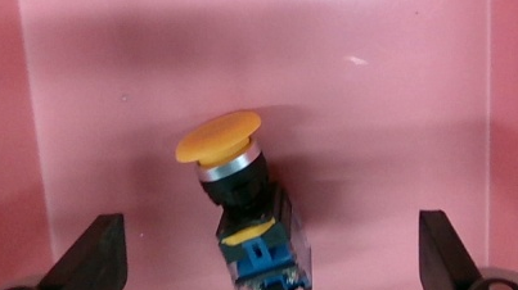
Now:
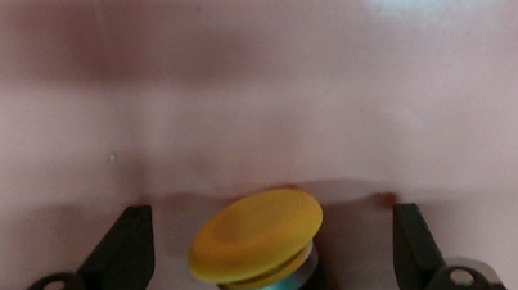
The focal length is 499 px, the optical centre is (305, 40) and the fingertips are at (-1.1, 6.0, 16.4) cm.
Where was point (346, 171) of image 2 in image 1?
[282, 101]
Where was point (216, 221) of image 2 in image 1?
[194, 132]
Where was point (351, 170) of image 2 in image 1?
[285, 99]
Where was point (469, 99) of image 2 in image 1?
[361, 47]
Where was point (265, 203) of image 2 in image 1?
[224, 119]
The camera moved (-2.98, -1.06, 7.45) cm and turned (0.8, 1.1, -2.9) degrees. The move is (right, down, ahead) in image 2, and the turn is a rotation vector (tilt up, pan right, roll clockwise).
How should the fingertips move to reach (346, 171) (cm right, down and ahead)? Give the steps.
Same point in image 1: (282, 101)
Lens distortion: small
Corrected for the turn = (282, 101) rotated by (-0.8, -1.1, 2.9) degrees = (269, 107)
Disparity in x = 269 − 346 = -77 px
Pixels from centre = 269 − 305 = -36 px
Depth = (focal length × move right − pixels from centre × move ahead) / disparity = (499 × (-2.98) − (-36) × 7.45) / (-77) = (-1487.02 − (-268.2)) / (-77) = -1218.82 / (-77) = 15.8 cm
Right of the camera = (x − centre x) × depth / focal length = (346 − 305) × 15.8 / 499 = 1.3 cm
Down from the camera = (y − centre y) × depth / focal length = (171 − 40) × 15.8 / 499 = 4.1 cm
Offset = (right, down, depth) − fingertips = (1.3, 4.1, 15.8) − (-1.1, 6.0, 16.4) = (2.4, -1.9, -0.6) cm
Is that point where the fingertips would close? no
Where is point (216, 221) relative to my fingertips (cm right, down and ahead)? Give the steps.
Same point in image 1: (194, 132)
Lens distortion: small
Corrected for the turn = (194, 132) rotated by (-0.8, -1.1, 2.9) degrees = (179, 134)
Disparity in y = 134 − 221 = -87 px
Pixels from centre = 134 − 40 = 94 px
Depth = (focal length × move down − pixels from centre × move ahead) / disparity = (499 × (-1.06) − 94 × 7.45) / (-87) = (-528.94 − 700.3) / (-87) = -1229.24 / (-87) = 14.1 cm
Right of the camera = (x − centre x) × depth / focal length = (216 − 305) × 14.1 / 499 = -2.5 cm
Down from the camera = (y − centre y) × depth / focal length = (221 − 40) × 14.1 / 499 = 5.1 cm
Offset = (right, down, depth) − fingertips = (-2.5, 5.1, 14.1) − (-1.1, 6.0, 16.4) = (-1.4, -0.9, -2.3) cm
Is that point where the fingertips would close? maybe
